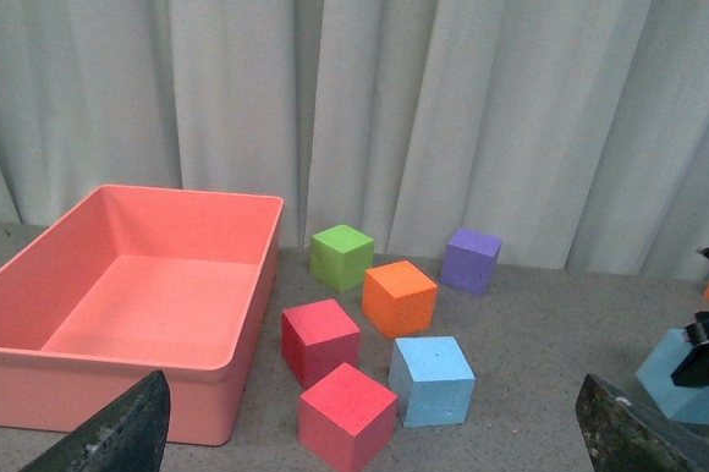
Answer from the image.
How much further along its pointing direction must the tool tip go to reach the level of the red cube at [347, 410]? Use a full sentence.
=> Along where the gripper points, the separation between its tips and the red cube at [347, 410] is 21.9 centimetres.
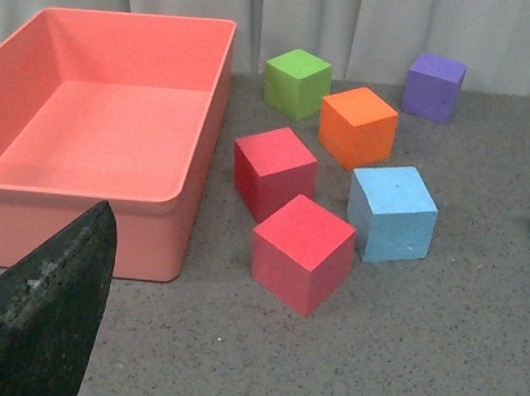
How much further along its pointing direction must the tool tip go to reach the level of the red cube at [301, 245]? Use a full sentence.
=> Along where the gripper points, the separation between its tips and the red cube at [301, 245] is 21.7 centimetres.
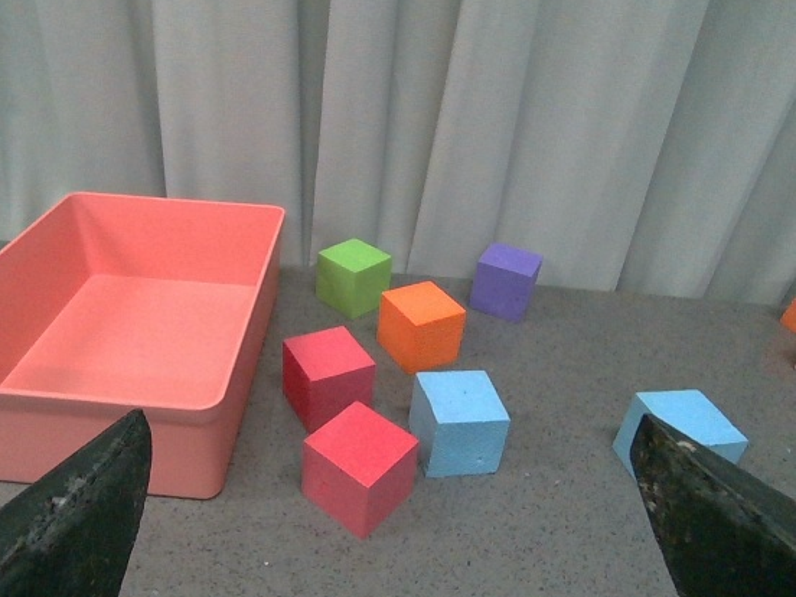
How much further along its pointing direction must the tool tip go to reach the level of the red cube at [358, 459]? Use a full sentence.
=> Along where the gripper points, the separation between its tips and the red cube at [358, 459] is 21.7 centimetres.
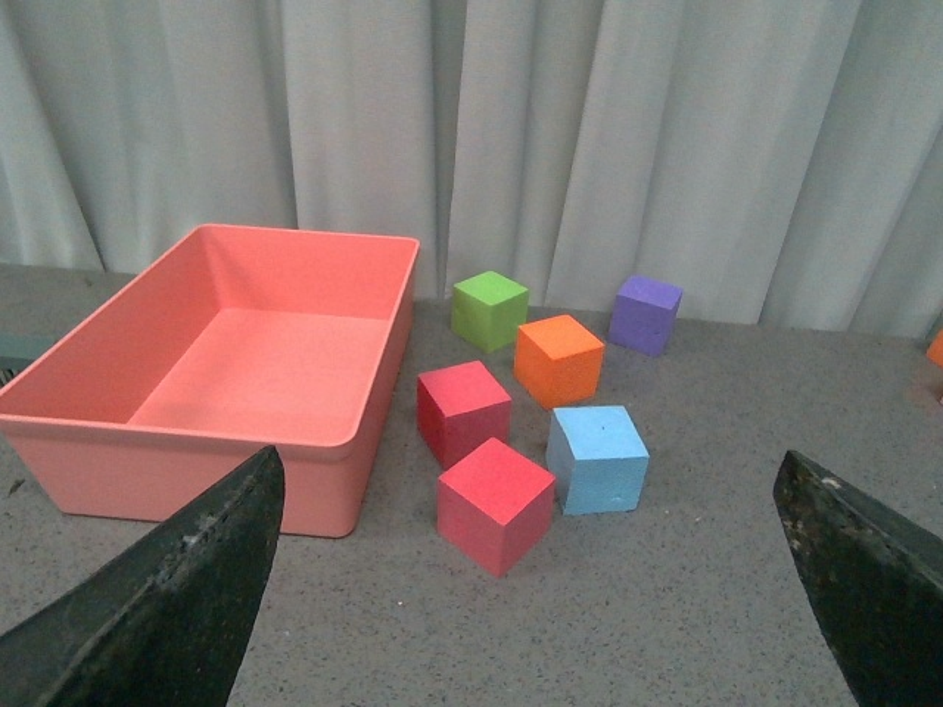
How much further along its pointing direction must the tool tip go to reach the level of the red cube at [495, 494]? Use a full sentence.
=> Along where the gripper points, the separation between its tips and the red cube at [495, 494] is 21.9 centimetres.
